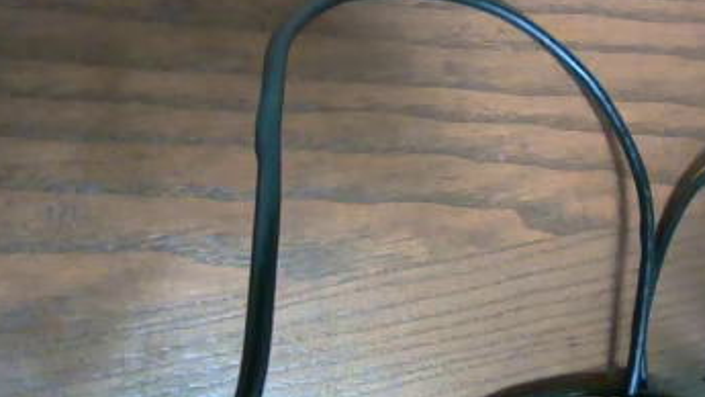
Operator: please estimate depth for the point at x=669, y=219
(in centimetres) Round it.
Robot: 23 centimetres
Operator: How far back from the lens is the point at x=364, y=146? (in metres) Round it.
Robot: 0.20 metres
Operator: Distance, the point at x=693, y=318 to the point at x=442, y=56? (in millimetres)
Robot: 136 millimetres
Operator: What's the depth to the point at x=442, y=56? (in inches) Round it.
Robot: 8 inches
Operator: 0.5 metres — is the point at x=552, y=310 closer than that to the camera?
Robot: yes
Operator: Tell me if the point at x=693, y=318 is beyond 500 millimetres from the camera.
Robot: no
